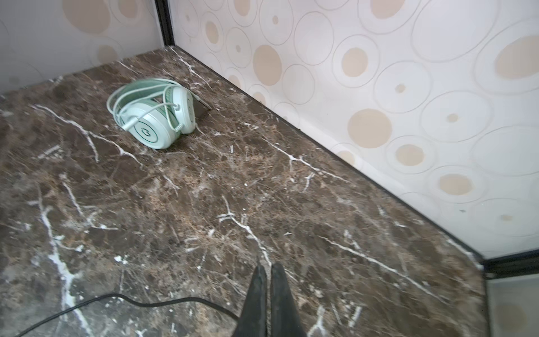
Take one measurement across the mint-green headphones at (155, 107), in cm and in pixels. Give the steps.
True span ≈ 14.6 cm
Opposite edges: (134, 136), (175, 81)
Span in the image = √((175 - 134)² + (136 - 81)²) = 69 px
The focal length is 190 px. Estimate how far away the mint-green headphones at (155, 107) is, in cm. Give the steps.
Depth = focal length × true span / span in the image = 190 × 14.6 / 69 = 40.2 cm
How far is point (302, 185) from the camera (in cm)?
46.5
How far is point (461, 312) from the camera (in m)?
0.372
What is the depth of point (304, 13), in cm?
43.1
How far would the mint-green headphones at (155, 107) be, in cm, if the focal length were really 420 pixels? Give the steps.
Depth = focal length × true span / span in the image = 420 × 14.6 / 69 = 88.9 cm
